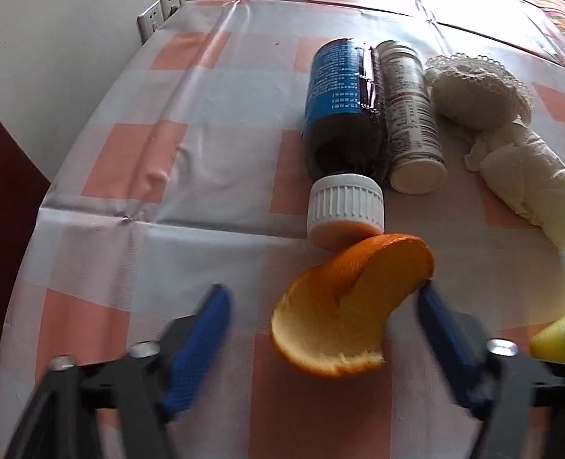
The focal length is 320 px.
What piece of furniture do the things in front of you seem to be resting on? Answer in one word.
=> Table
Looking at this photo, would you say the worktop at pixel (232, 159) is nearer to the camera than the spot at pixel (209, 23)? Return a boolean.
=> true
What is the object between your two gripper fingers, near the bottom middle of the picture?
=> A piece of orange peel
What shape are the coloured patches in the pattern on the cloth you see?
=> Squares or rectangles
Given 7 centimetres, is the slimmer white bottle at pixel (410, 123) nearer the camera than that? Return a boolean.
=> false
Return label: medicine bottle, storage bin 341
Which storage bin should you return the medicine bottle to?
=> Bin 341
